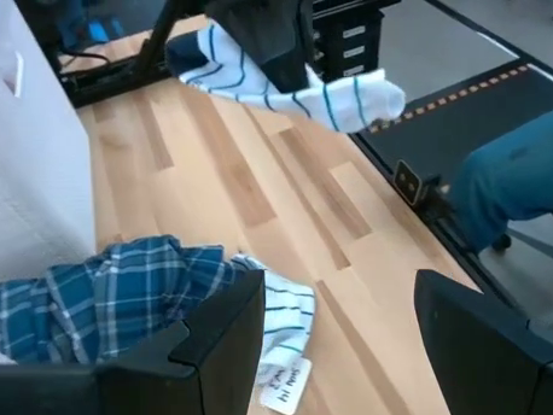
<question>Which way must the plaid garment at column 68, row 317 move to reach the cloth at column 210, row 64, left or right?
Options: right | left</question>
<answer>right</answer>
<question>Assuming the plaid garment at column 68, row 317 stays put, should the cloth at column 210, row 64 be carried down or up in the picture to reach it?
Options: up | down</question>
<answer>down</answer>
